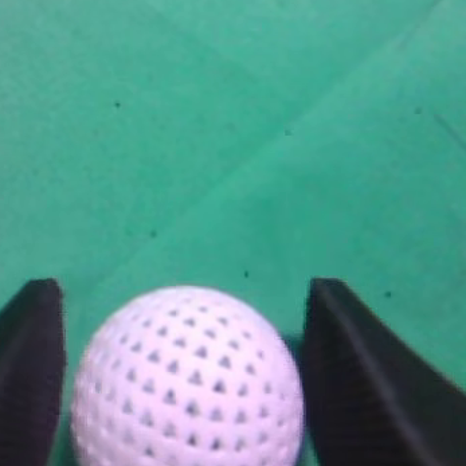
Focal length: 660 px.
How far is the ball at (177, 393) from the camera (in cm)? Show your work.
Physical span ≈ 3.6 cm
Opposite edges: (73, 393), (301, 393)
Apparent span = 301 - 73 = 228 px
Depth = focal length × physical span / apparent span = 660 × 3.6 / 228 = 10.4 cm
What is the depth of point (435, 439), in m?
0.071
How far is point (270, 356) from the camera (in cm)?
10.5
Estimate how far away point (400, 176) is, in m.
0.142
